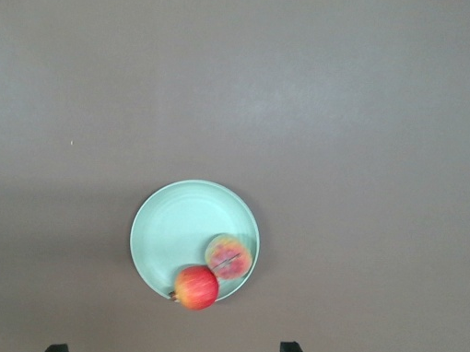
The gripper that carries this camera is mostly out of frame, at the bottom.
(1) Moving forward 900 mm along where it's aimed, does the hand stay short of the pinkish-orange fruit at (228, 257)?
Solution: No
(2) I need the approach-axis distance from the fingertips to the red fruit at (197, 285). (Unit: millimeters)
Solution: 433 mm along the approach axis.
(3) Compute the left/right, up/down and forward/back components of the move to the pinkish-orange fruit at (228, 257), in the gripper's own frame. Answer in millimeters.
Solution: The gripper should go 63 mm right, 52 mm down and 422 mm forward.
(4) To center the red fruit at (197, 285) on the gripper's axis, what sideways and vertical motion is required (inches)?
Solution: To line the gripper up with the red fruit at (197, 285) in its own frame, it should move 0.5 in right and 4.0 in down.
